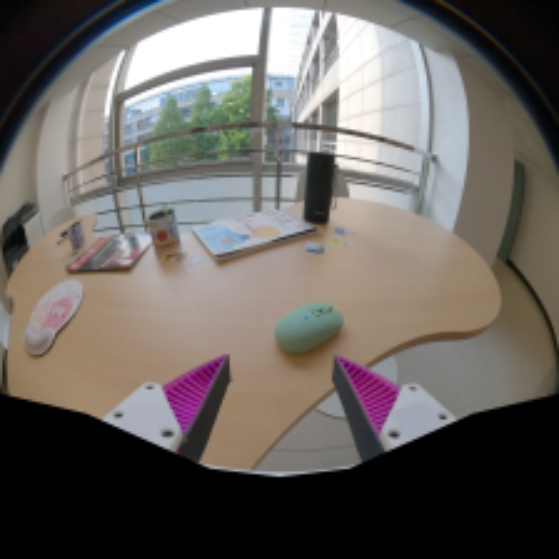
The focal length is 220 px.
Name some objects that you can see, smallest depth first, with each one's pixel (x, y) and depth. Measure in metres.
green computer mouse: [308, 328]; 0.260 m
small pen holder: [163, 225]; 0.437 m
red magazine: [108, 253]; 0.451 m
white book: [235, 235]; 0.511 m
black cylindrical speaker: [320, 168]; 0.534 m

